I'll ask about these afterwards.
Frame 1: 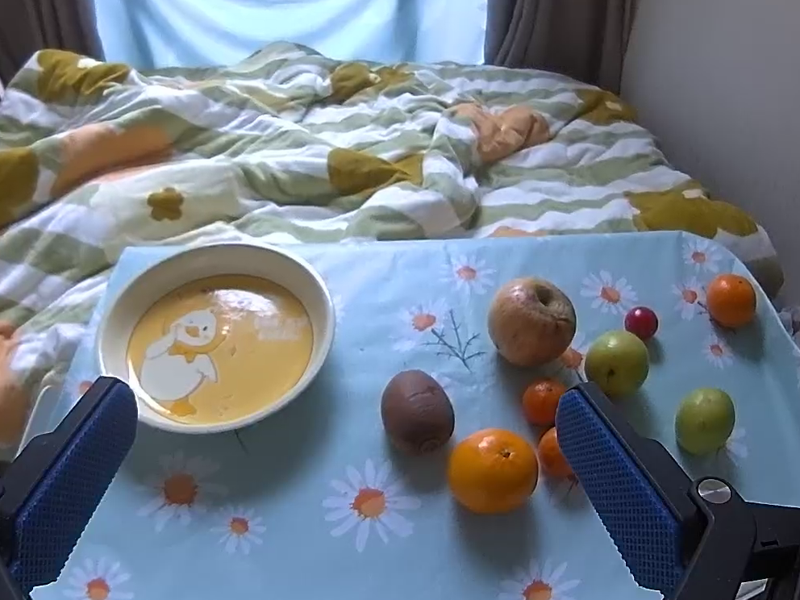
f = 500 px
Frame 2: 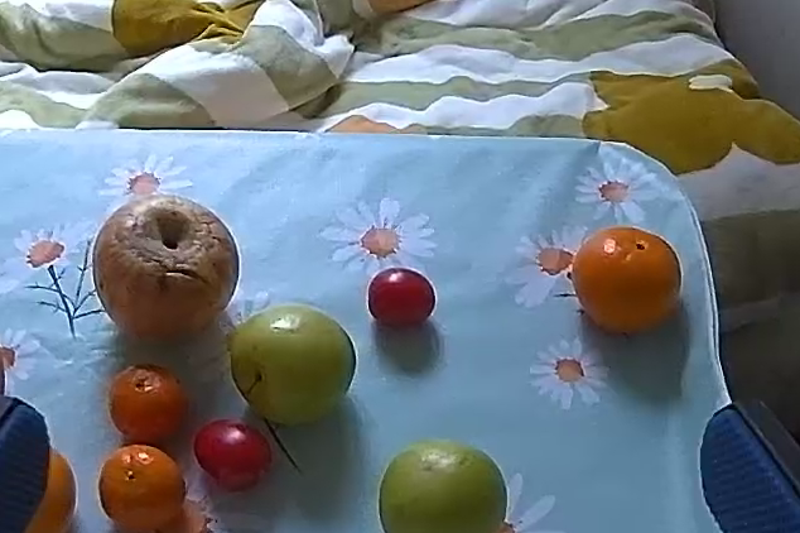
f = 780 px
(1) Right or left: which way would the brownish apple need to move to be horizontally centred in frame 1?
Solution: left
